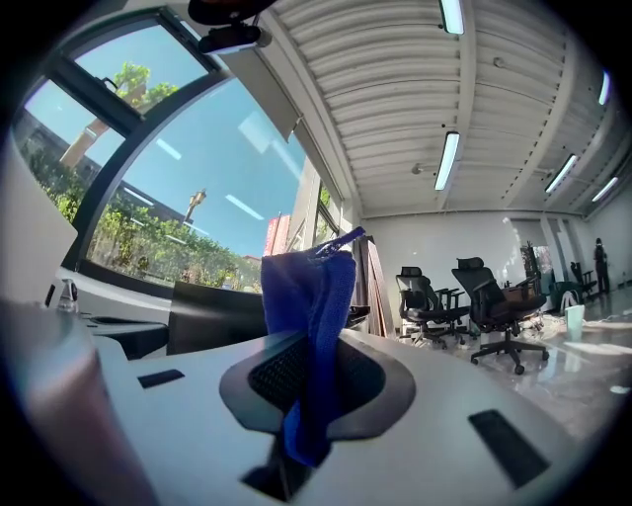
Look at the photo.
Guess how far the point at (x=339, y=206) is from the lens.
9.2 feet.

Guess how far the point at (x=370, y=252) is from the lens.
8.4 feet.

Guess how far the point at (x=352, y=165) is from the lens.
8.3 feet.

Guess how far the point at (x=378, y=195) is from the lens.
10.4 feet.

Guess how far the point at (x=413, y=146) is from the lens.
6.3 feet.

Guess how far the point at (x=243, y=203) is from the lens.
3.6 feet.

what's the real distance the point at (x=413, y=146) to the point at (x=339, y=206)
5.6 feet.

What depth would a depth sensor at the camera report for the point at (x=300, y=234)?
6.2 feet.

